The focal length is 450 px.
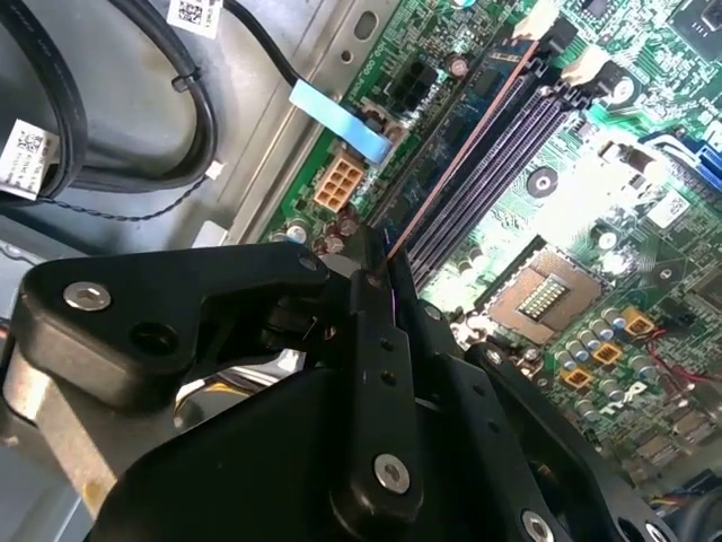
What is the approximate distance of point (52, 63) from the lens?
0.438 feet

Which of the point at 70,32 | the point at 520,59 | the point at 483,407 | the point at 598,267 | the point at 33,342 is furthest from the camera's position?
the point at 598,267

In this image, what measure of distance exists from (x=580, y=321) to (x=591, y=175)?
0.069 metres

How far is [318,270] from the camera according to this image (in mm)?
109

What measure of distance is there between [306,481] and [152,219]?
0.156 m

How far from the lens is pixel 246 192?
18.1 cm

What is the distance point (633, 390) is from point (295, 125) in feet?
0.686

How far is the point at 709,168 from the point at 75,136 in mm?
218

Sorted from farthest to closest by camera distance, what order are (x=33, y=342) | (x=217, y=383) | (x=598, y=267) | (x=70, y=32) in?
1. (x=217, y=383)
2. (x=598, y=267)
3. (x=70, y=32)
4. (x=33, y=342)

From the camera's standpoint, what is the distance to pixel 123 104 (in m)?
0.167

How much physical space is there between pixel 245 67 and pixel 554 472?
0.157m

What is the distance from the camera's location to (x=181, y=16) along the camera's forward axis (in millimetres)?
124

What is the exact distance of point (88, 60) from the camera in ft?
0.521

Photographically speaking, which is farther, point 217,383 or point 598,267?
point 217,383

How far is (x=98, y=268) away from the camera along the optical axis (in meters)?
0.076

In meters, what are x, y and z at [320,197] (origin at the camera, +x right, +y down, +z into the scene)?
(-0.014, -0.026, 0.160)

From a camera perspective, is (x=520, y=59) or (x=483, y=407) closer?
(x=483, y=407)

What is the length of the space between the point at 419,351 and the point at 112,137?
14.7 centimetres

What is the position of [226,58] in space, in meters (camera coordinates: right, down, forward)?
(-0.048, -0.076, 0.158)

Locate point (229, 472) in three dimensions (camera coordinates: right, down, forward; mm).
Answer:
(-18, 27, 60)

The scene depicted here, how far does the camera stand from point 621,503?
0.265 feet

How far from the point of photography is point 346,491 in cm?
6.0

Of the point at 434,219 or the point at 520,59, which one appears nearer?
the point at 520,59
